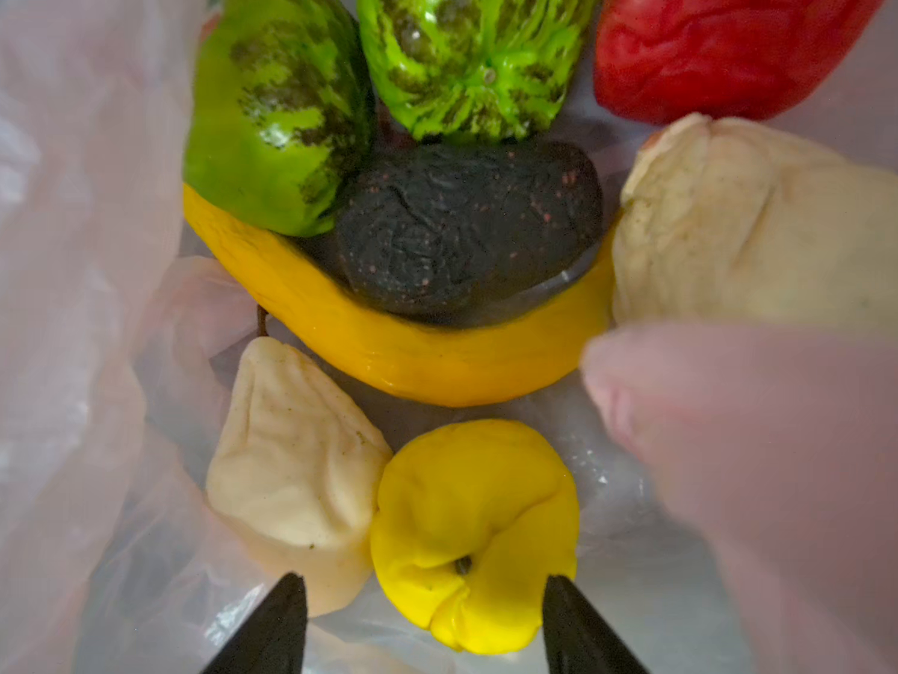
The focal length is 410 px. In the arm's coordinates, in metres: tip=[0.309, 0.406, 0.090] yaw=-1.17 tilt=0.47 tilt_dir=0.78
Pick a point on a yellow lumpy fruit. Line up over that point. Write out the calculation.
Yellow lumpy fruit: pixel (473, 532)
Going straight down, the gripper lands at: (448, 547)
Offset right in the image ≈ 0.007 m
Offset up in the image ≈ 0.004 m
Image right, in the arm's axes = (cos(yaw), sin(yaw)) = (cos(-1.17), sin(-1.17)) = (0.390, -0.921)
Image up, in the arm's axes = (-sin(yaw), cos(yaw)) = (0.921, 0.390)
Move = offset right × image right + offset up × image up = 0.007 × (0.390, -0.921) + 0.004 × (0.921, 0.390) = (0.006, -0.005) m
New position = tip + move = (0.309, 0.406) + (0.006, -0.005) = (0.315, 0.401) m
Length of the move = √(0.006² + (-0.005)²) = 0.008 m
Lined up before the move (within 0.02 m)? 0.008 < 0.02, so yes
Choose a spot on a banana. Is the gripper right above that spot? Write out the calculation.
Banana: pixel (406, 350)
Going straight down, the gripper lands at: (448, 547)
Offset right in the image ≈ -0.019 m
Offset up in the image ≈ 0.053 m
Image right, in the arm's axes = (cos(yaw), sin(yaw)) = (cos(-1.17), sin(-1.17)) = (0.390, -0.921)
Image up, in the arm's axes = (-sin(yaw), cos(yaw)) = (0.921, 0.390)
Move = offset right × image right + offset up × image up = -0.019 × (0.390, -0.921) + 0.053 × (0.921, 0.390) = (0.041, 0.038) m
New position = tip + move = (0.309, 0.406) + (0.041, 0.038) = (0.350, 0.444) m
Length of the move = √(0.041² + 0.038²) = 0.056 m
Lined up (within 0.02 m)? 0.056 ≥ 0.02, so no
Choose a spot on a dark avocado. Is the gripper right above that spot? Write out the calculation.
Dark avocado: pixel (468, 226)
Going straight down, the gripper lands at: (448, 547)
Offset right in the image ≈ 0.005 m
Offset up in the image ≈ 0.087 m
Image right, in the arm's axes = (cos(yaw), sin(yaw)) = (cos(-1.17), sin(-1.17)) = (0.390, -0.921)
Image up, in the arm's axes = (-sin(yaw), cos(yaw)) = (0.921, 0.390)
Move = offset right × image right + offset up × image up = 0.005 × (0.390, -0.921) + 0.087 × (0.921, 0.390) = (0.082, 0.029) m
New position = tip + move = (0.309, 0.406) + (0.082, 0.029) = (0.391, 0.435) m
Length of the move = √(0.082² + 0.029²) = 0.087 m
Lined up (within 0.02 m)? 0.087 ≥ 0.02, so no
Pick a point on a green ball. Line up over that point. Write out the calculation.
Green ball: pixel (473, 63)
Going straight down, the gripper lands at: (448, 547)
Offset right in the image ≈ 0.006 m
Offset up in the image ≈ 0.128 m
Image right, in the arm's axes = (cos(yaw), sin(yaw)) = (cos(-1.17), sin(-1.17)) = (0.390, -0.921)
Image up, in the arm's axes = (-sin(yaw), cos(yaw)) = (0.921, 0.390)
Move = offset right × image right + offset up × image up = 0.006 × (0.390, -0.921) + 0.128 × (0.921, 0.390) = (0.120, 0.044) m
New position = tip + move = (0.309, 0.406) + (0.120, 0.044) = (0.429, 0.450) m
Length of the move = √(0.120² + 0.044²) = 0.128 m
Lined up before the move (within 0.02 m)? 0.128 ≥ 0.02, so no
